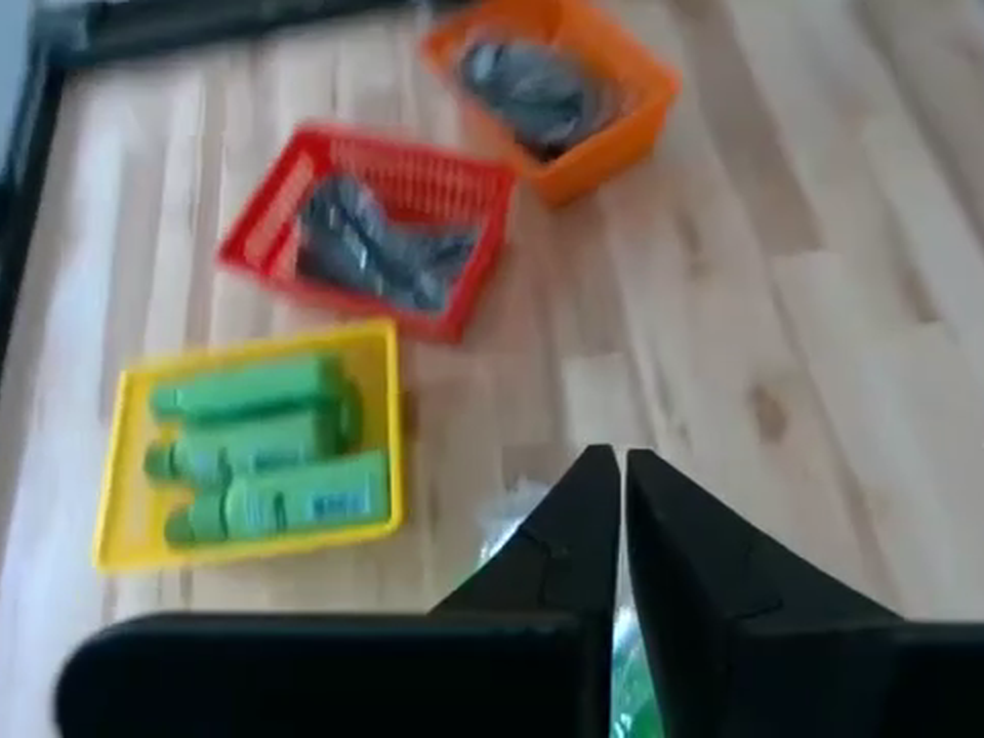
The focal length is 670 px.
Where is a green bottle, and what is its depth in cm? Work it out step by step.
Position in the image: (320, 495)
Endpoints: (167, 527), (387, 483)
Apparent size = √((387 − 167)² + (527 − 483)²) = 224 px
True size ≈ 11.0 cm
Distance from the camera = focal length × true size / apparent size = 670 × 11.0 / 224 = 32.9 cm
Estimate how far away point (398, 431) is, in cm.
34.8
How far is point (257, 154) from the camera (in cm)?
48.8
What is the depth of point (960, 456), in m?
0.35
